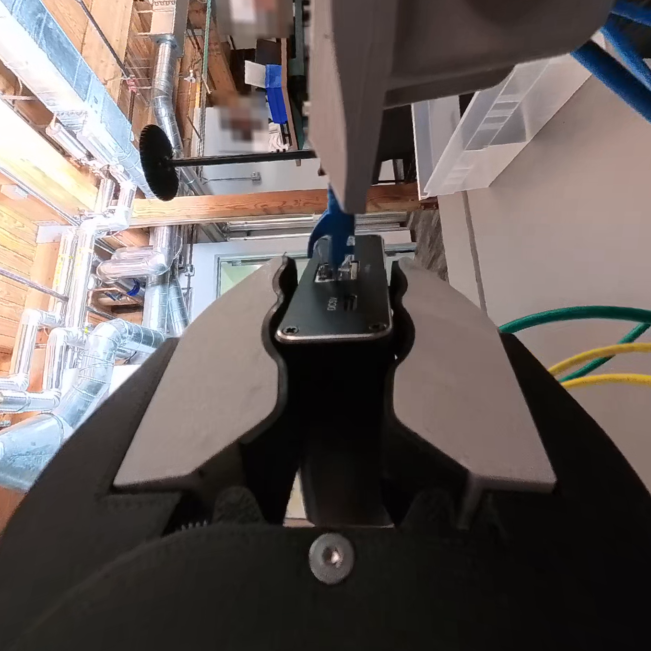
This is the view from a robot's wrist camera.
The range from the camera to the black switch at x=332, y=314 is 0.093 metres.
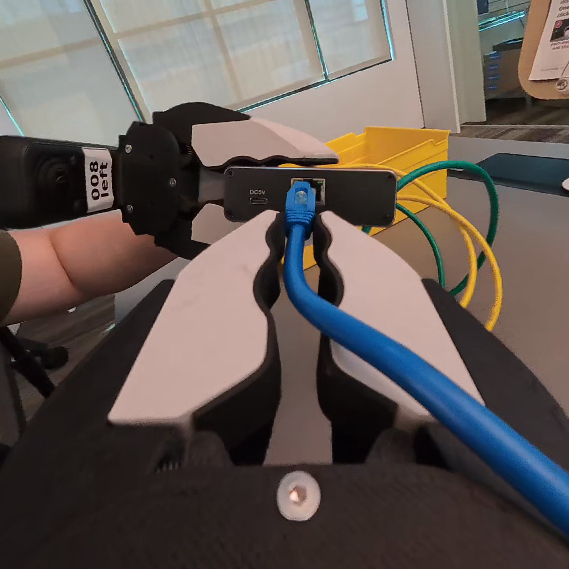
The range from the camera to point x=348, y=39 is 2.926 metres.
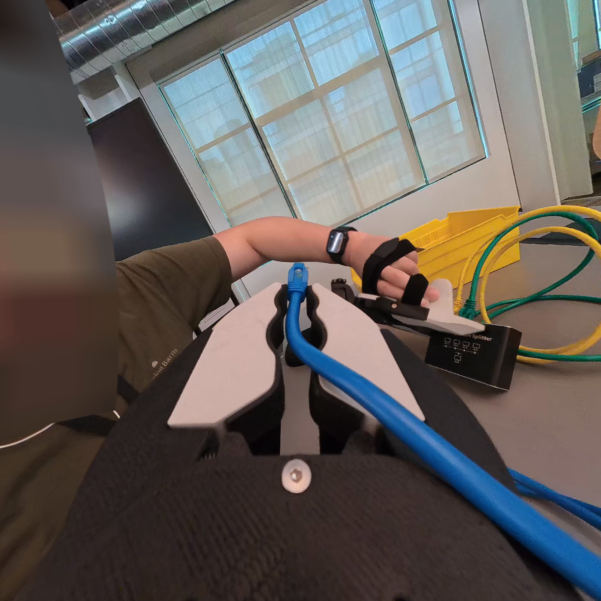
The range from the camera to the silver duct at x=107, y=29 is 1.773 metres.
